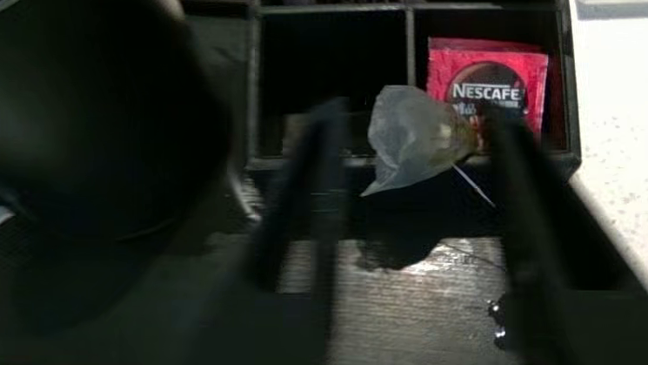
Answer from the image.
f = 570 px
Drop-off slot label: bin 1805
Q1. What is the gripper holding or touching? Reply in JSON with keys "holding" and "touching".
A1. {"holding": null, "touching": null}

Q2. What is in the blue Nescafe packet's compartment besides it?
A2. The Nescafe packet is red, not blue.

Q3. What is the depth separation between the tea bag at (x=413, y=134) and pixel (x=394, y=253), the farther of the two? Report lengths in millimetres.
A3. 74mm

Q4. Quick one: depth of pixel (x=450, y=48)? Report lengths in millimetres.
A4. 308mm

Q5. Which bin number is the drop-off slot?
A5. Bin 1805

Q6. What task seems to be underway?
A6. Moving a used tea bag

